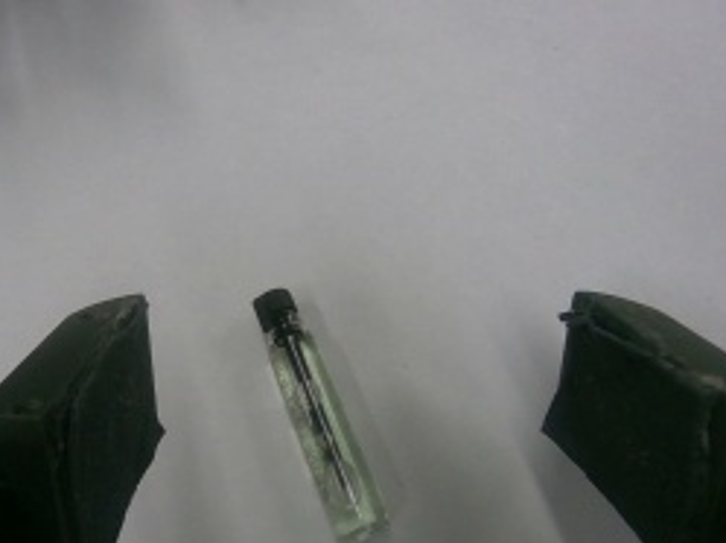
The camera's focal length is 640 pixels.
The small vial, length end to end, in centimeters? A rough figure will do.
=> roughly 5 cm
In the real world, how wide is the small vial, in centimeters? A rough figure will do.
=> roughly 1 cm
